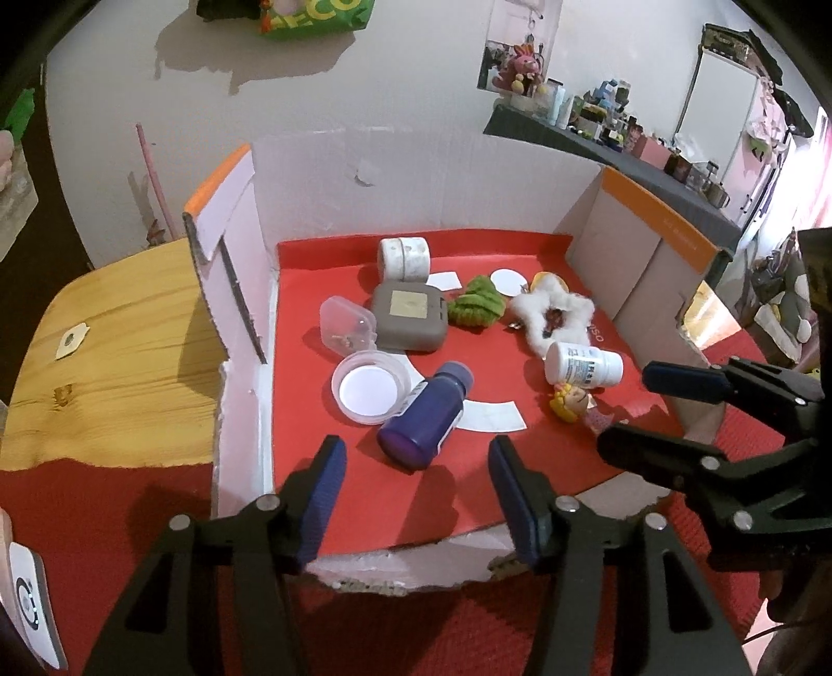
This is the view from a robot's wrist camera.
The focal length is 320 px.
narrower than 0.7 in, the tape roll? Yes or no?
no

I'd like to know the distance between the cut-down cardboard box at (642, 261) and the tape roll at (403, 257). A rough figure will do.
7 in

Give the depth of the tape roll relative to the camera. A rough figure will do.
8 in

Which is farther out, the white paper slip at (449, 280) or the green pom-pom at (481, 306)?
the white paper slip

